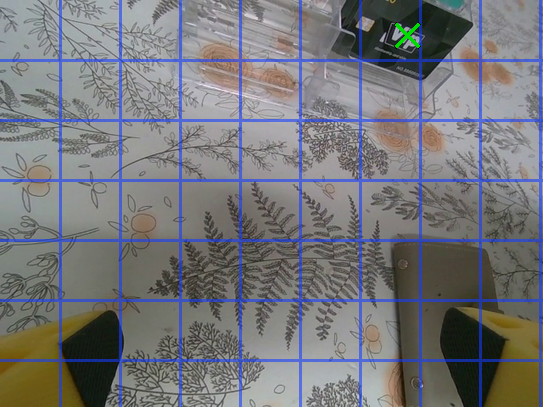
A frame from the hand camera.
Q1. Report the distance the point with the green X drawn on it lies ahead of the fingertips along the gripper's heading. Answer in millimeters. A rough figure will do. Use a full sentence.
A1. Along where the gripper points, the separation between its tips and the point with the green X drawn on it is 199 mm.

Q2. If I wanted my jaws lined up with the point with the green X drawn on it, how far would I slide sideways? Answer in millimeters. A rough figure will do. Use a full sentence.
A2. Centering the tool tip on the point with the green X drawn on it calls for a sideways translation of 95 mm to the right.

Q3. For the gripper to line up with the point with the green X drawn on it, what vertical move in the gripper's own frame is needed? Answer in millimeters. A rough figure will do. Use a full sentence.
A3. Relative to where the jaws point in the wrist view, the point with the green X drawn on it is 78 mm up.

